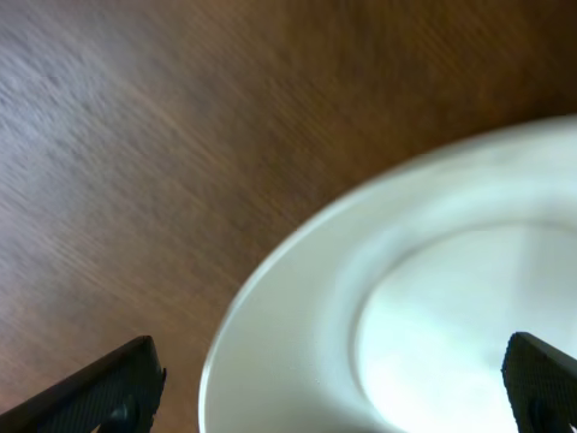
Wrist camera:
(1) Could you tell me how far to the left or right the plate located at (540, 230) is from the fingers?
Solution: 71mm to the right
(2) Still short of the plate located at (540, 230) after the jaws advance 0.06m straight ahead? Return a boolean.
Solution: false
